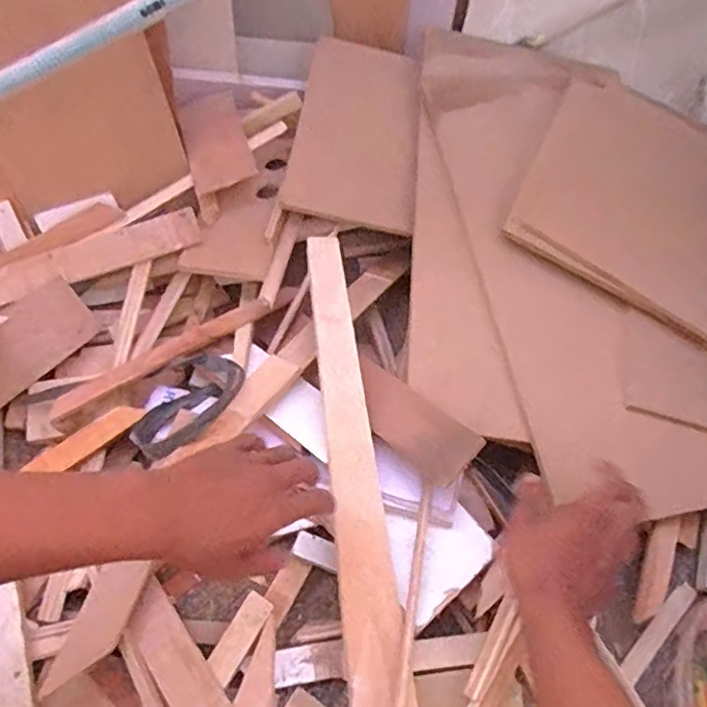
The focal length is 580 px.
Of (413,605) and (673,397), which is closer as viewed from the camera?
(413,605)

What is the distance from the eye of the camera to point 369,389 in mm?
596

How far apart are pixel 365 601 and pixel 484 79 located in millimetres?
711

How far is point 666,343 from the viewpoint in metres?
0.681

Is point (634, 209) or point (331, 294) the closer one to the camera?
point (331, 294)

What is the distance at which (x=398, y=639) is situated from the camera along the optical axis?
527 millimetres

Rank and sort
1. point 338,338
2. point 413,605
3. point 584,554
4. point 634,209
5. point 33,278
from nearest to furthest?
point 584,554 < point 413,605 < point 338,338 < point 33,278 < point 634,209

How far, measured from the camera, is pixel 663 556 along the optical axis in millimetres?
606

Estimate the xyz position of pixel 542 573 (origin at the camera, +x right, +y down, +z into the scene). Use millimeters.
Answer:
(145, 169, 446)

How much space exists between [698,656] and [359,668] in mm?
320

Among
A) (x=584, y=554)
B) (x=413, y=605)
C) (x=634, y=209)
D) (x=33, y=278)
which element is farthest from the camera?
(x=634, y=209)

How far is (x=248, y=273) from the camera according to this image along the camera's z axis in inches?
27.68

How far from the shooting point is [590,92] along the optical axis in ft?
2.699

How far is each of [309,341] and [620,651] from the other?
46.3 centimetres

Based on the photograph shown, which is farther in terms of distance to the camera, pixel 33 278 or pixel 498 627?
pixel 33 278

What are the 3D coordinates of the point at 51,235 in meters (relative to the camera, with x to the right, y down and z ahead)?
(-0.370, -0.144, 0.711)

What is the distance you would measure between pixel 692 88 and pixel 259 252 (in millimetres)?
718

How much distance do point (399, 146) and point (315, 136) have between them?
112 millimetres

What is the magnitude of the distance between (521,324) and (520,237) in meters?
0.113

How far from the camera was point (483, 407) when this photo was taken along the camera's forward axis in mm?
616

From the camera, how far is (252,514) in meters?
0.412

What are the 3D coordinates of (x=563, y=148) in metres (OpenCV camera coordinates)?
(0.281, -0.274, 0.776)

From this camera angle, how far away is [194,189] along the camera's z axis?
74.1 cm
